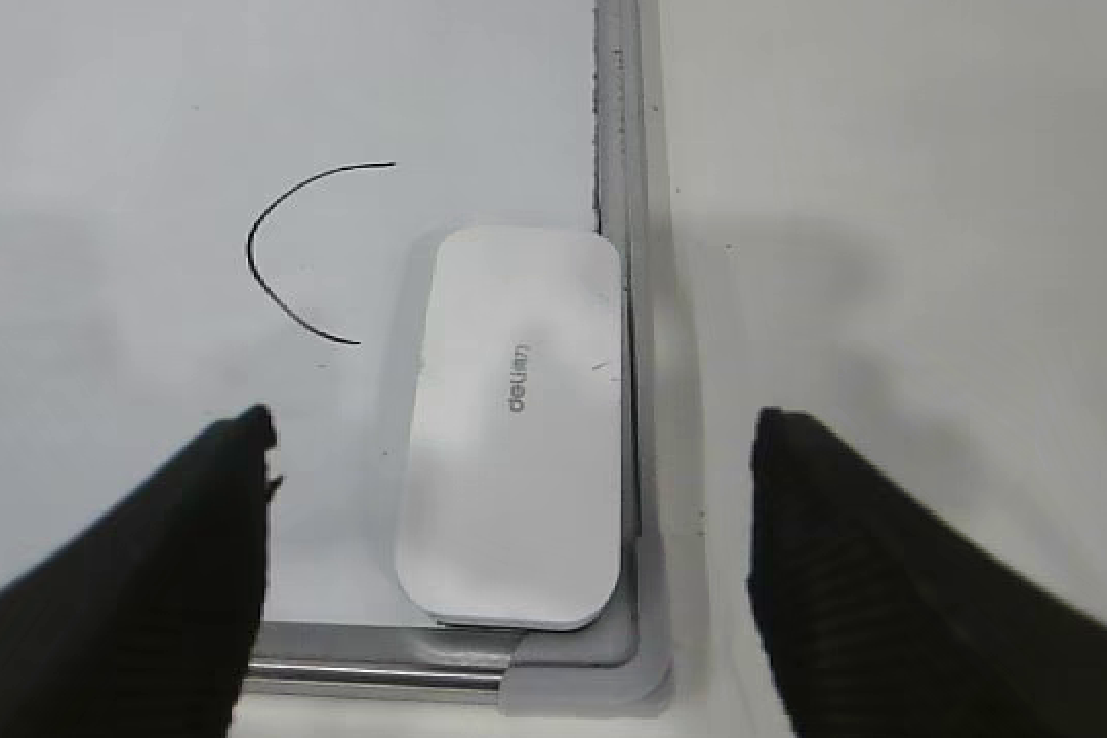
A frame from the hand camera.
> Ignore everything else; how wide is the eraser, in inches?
2.4 inches.
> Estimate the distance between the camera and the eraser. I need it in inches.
11.3 inches.
